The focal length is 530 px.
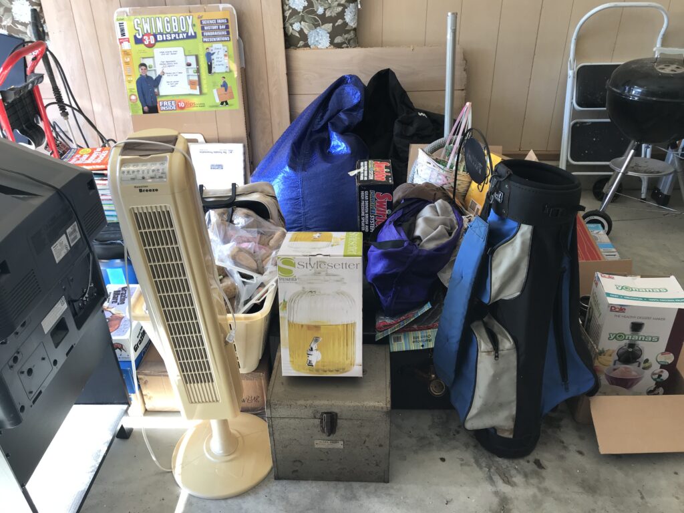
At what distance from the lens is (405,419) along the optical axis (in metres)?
1.74

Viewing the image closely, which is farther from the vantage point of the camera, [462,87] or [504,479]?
[462,87]

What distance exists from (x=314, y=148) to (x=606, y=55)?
166cm

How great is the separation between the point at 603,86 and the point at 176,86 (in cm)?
222

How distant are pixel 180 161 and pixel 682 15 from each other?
2850 mm

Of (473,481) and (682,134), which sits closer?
(473,481)

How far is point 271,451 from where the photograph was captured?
59.2 inches

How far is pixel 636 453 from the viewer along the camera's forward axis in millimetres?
1576

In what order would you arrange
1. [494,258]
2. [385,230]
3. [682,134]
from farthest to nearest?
[682,134] > [385,230] > [494,258]

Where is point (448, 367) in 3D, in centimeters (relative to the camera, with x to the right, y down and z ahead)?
(32, 33, 158)

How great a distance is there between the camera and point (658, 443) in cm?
156

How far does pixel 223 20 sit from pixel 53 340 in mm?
1995

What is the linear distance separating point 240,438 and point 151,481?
0.90ft

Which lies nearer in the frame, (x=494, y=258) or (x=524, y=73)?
(x=494, y=258)

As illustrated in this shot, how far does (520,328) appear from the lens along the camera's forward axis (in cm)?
144

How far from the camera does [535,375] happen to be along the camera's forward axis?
1.48 meters

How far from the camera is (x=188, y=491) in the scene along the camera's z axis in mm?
1498

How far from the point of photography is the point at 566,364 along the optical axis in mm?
1528

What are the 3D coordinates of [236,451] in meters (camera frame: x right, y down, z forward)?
(-0.31, 0.58, 1.57)

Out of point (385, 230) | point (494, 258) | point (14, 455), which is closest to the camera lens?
point (14, 455)

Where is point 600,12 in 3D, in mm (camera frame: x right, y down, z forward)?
(1319, -1247, 2715)

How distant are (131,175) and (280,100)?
1874 millimetres

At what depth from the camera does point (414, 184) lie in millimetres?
2039
